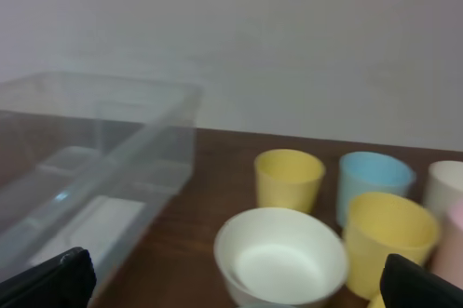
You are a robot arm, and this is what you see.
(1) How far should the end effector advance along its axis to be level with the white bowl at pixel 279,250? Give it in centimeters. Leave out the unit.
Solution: 19.3
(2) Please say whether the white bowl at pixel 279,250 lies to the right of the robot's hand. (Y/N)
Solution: Y
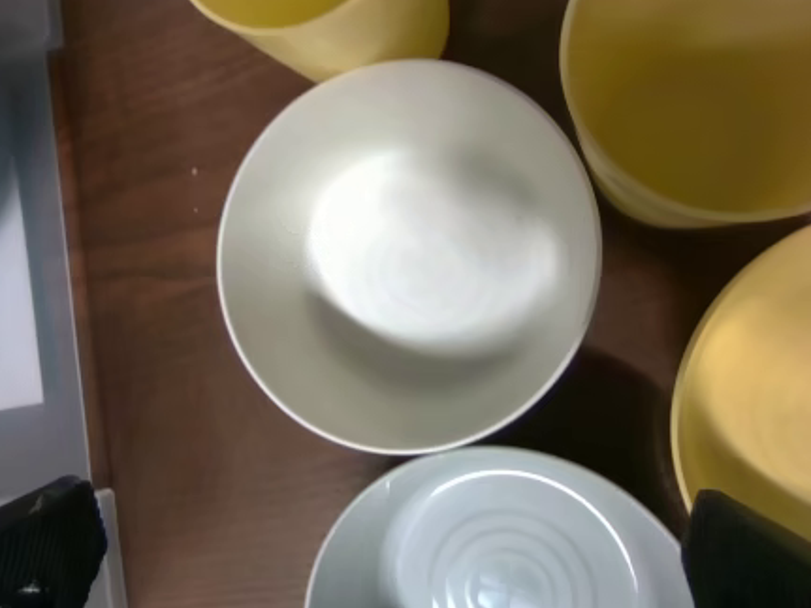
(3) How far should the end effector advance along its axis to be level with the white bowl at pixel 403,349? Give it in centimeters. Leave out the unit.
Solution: 13.1
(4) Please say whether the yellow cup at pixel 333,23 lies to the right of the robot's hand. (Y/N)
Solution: N
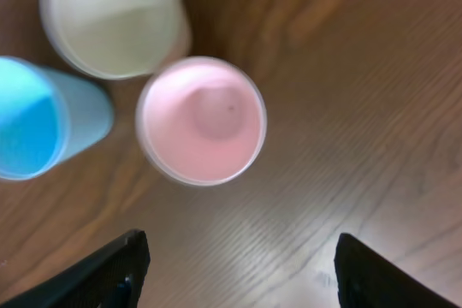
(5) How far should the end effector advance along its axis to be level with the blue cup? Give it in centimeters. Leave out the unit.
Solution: 15.0
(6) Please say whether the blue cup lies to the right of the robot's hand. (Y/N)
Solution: N
